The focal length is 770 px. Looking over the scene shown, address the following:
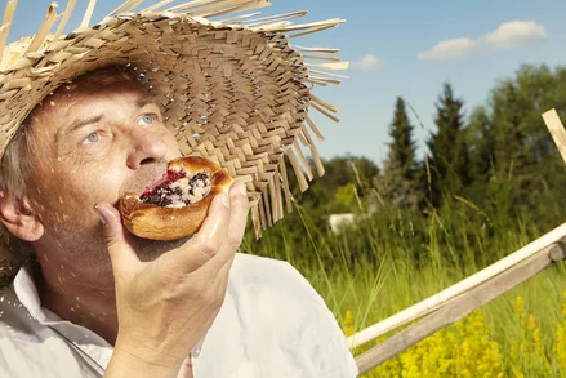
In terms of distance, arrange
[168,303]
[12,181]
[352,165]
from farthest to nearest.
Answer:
[352,165] > [12,181] > [168,303]

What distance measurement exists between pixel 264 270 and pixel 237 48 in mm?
634

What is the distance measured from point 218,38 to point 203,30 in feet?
0.23

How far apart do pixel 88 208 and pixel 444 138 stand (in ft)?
166

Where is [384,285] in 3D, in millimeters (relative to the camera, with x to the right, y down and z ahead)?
(585, 556, 4414)

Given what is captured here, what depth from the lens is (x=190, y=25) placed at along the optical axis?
1676 millimetres

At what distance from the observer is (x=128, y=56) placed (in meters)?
1.76

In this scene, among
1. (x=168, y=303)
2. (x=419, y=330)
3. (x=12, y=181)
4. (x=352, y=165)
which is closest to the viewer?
(x=168, y=303)

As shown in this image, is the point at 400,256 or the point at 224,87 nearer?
the point at 224,87

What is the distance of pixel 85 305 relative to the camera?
5.92 feet

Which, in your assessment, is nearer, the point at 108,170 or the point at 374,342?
the point at 108,170

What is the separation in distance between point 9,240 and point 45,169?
37 cm

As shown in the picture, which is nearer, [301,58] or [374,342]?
[301,58]

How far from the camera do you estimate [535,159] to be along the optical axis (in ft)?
166

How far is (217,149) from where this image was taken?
6.98 ft

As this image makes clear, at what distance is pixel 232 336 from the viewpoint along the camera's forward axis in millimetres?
1964

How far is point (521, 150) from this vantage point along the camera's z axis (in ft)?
164

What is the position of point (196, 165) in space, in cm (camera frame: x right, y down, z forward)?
(-18, -5, 159)

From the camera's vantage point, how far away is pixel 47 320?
5.74 feet

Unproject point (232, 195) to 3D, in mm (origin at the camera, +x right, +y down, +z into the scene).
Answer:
(-96, 12, 1465)

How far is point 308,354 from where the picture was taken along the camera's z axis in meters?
2.01

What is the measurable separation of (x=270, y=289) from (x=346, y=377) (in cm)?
31

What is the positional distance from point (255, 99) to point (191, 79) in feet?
0.61
